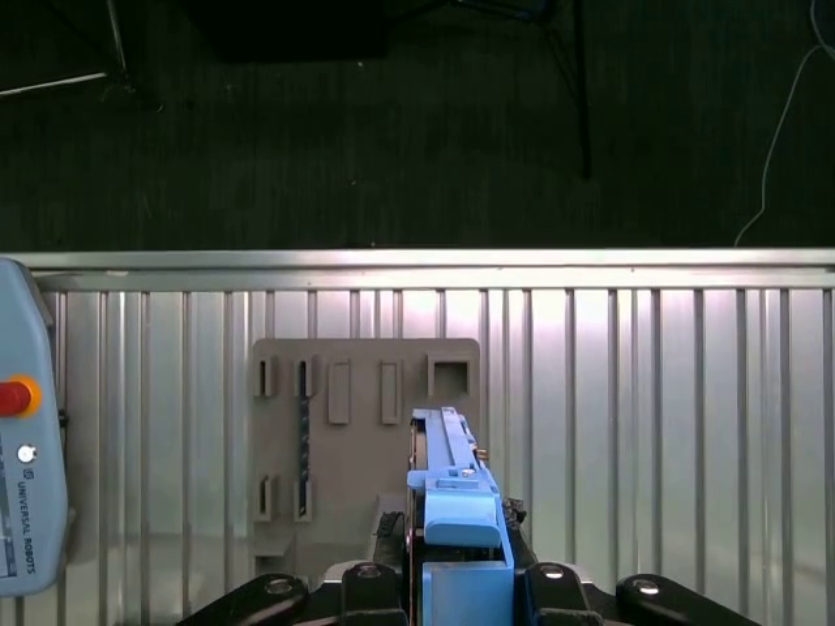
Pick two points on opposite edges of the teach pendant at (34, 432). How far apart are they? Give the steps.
True span: about 26.6 cm
Endpoints: (34, 284), (34, 592)
Apparent span = 592 - 284 = 308 px
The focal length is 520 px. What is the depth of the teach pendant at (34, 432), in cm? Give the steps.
Depth = focal length * true span / apparent span = 520 * 26.6 / 308 = 44.9 cm
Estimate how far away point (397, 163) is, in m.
1.30
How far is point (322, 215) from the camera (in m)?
1.30
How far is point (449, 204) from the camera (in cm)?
129.4
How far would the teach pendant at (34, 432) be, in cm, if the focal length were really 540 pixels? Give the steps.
Depth = focal length * true span / apparent span = 540 * 26.6 / 308 = 46.6 cm
